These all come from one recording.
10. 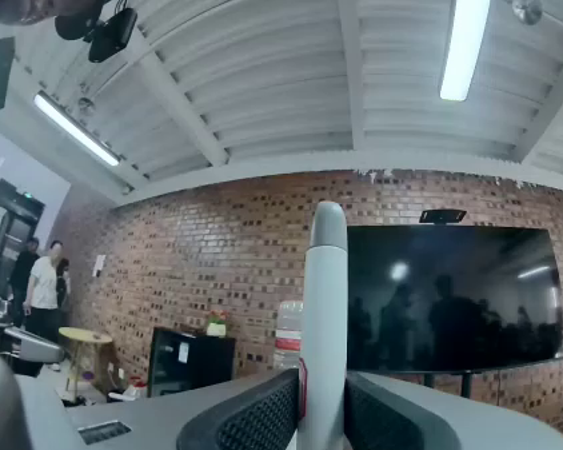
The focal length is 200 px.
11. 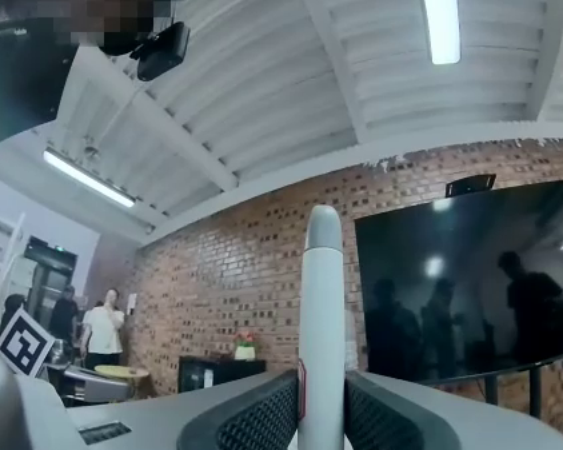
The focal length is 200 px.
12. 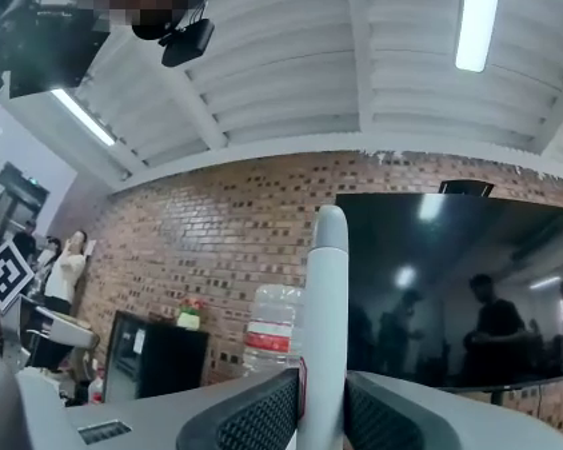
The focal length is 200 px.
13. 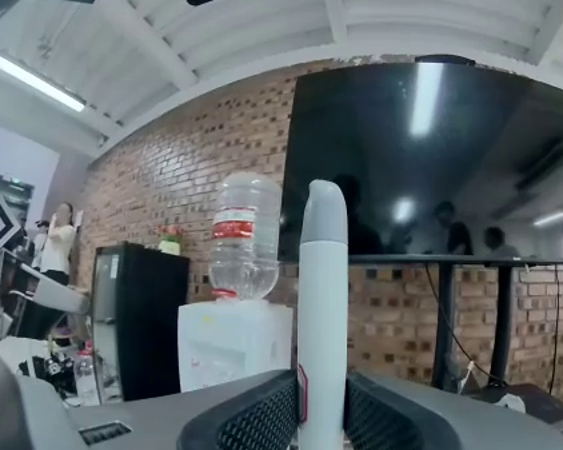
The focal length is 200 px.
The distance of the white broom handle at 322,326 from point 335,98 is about 0.75 m.
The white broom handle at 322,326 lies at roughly 0.08 m from the camera.
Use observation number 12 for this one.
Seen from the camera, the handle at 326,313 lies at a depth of 0.09 m.
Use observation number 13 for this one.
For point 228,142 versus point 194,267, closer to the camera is point 194,267.
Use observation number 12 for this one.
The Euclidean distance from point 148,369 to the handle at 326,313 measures 1.07 m.
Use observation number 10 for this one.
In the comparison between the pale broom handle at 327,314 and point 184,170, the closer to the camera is the pale broom handle at 327,314.
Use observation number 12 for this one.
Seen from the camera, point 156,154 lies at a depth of 2.74 m.
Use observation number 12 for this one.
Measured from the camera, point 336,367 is 0.08 m away.
